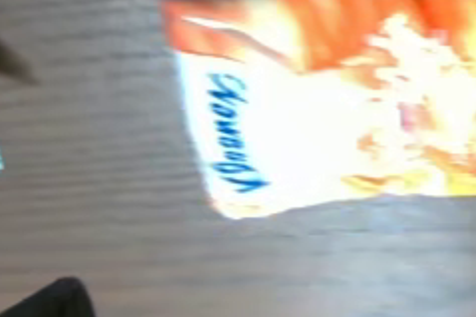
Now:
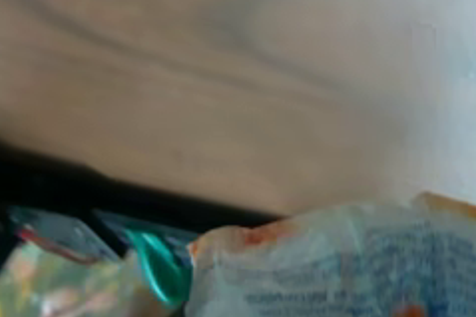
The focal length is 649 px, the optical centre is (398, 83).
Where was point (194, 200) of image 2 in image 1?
out of view
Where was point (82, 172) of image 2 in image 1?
out of view
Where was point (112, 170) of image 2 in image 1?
out of view
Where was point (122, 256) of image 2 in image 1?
out of view
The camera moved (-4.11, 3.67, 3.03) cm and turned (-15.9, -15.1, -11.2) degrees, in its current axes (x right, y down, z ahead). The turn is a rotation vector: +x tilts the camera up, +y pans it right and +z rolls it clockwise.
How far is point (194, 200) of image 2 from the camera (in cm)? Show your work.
In image 1: out of view, so can't triangulate
Estimated depth ≈ 39.0 cm
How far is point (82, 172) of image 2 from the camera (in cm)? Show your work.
In image 1: out of view, so can't triangulate
Estimated depth ≈ 40.8 cm
